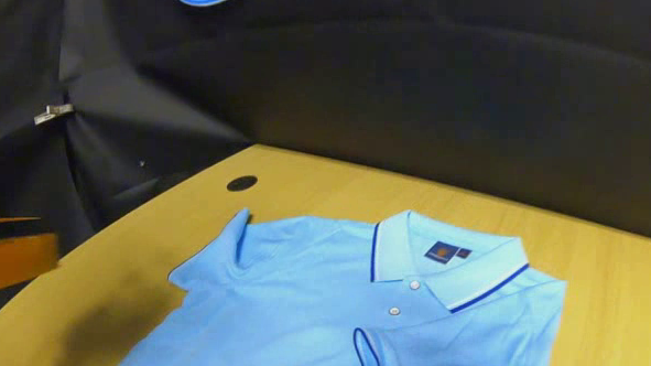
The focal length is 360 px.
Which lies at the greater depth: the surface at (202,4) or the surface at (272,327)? That would be the surface at (202,4).
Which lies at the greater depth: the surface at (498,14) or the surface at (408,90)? That would be the surface at (408,90).
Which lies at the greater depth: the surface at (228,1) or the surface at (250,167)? That would be the surface at (250,167).
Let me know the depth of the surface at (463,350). The camera is 24 centimeters from the surface at (463,350).
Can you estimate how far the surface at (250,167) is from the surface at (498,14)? It comes to 51 centimeters.
